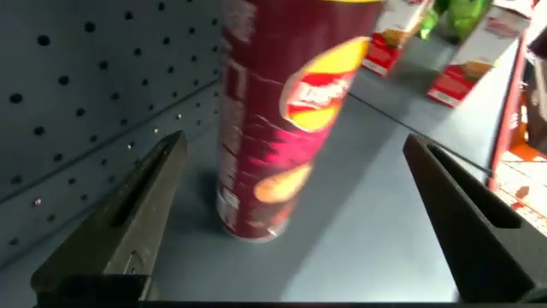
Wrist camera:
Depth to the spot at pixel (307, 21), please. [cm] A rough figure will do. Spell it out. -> Eight centimetres.
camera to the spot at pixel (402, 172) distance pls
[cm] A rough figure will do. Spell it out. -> Twenty-eight centimetres.
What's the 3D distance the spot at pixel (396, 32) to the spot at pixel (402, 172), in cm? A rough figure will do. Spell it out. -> Twenty-one centimetres.
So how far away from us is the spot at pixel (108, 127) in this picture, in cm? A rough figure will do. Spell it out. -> Twenty-one centimetres.
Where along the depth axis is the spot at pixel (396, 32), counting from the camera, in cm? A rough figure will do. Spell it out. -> Thirty-eight centimetres.
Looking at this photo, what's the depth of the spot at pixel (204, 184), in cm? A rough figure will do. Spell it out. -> Twenty-two centimetres.
